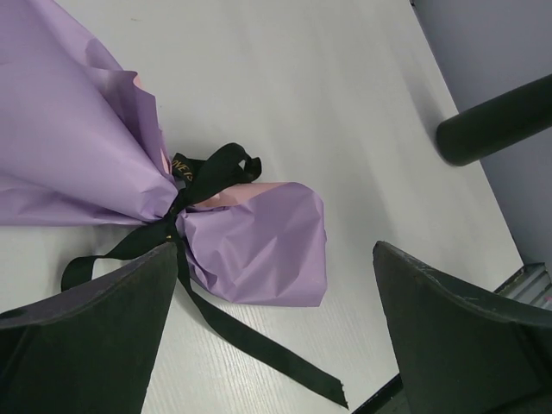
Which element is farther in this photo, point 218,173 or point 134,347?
point 218,173

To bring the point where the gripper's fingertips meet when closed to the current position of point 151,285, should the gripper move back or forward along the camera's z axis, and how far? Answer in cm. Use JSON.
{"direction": "back", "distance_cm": 3.1}

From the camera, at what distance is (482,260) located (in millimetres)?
630

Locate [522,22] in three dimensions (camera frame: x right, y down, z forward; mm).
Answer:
(500, -384, 687)

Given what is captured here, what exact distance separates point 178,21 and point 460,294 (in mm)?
455

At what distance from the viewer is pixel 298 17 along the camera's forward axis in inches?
21.34

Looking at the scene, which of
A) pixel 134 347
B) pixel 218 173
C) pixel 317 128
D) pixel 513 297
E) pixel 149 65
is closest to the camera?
pixel 134 347

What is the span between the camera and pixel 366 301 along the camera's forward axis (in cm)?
45.5

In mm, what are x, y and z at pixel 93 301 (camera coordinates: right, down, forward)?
(-47, 23, 84)

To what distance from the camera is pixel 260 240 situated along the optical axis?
0.36 metres

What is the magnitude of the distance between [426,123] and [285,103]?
13.17 inches

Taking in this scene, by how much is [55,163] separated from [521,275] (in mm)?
825

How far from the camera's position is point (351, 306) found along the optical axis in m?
0.44

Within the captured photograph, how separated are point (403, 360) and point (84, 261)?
0.28 metres

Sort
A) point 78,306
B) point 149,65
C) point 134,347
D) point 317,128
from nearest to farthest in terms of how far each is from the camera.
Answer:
point 78,306
point 134,347
point 149,65
point 317,128

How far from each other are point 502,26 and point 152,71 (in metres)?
0.74

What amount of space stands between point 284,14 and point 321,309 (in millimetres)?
447

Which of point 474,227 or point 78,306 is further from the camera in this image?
point 474,227

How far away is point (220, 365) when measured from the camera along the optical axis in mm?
335

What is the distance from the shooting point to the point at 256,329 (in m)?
0.36

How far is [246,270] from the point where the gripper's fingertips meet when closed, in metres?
0.20

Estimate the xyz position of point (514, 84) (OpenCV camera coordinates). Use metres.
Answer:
(0.509, -0.272, 0.721)

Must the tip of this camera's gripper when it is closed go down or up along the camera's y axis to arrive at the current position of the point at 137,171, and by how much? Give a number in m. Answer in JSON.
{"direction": "up", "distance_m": 0.048}

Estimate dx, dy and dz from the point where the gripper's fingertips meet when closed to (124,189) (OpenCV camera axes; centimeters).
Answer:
(-11.8, -3.4, 11.0)

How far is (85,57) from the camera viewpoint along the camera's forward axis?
26.9 centimetres

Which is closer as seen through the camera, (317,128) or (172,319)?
(172,319)

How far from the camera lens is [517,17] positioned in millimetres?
690
